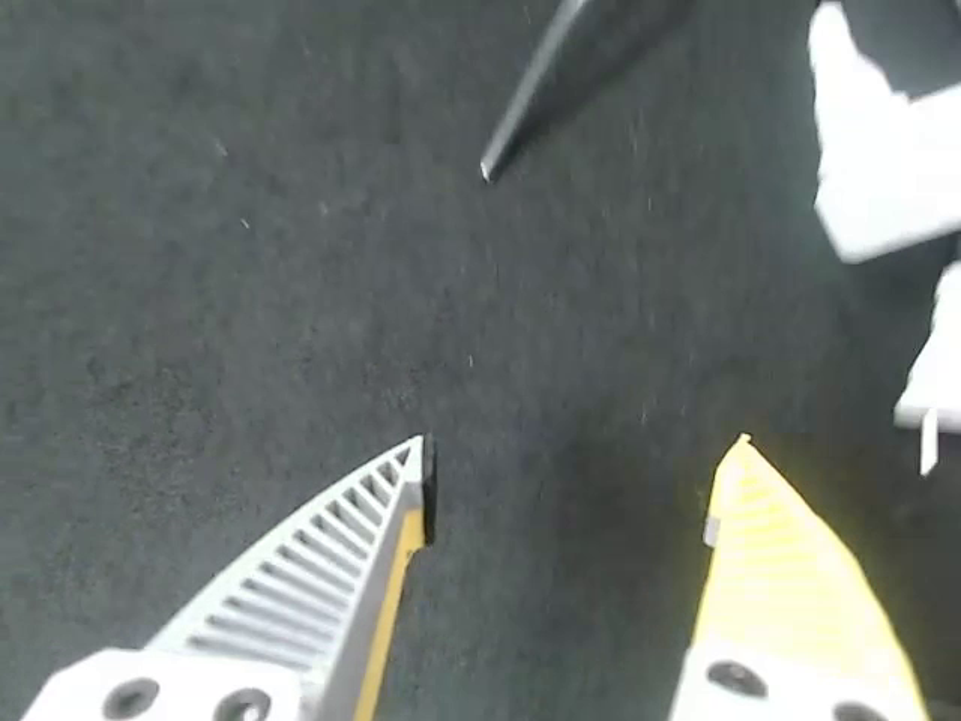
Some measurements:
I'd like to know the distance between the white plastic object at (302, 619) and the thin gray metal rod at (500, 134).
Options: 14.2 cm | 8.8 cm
14.2 cm
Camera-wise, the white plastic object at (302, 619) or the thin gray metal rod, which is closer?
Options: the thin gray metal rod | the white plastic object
the white plastic object
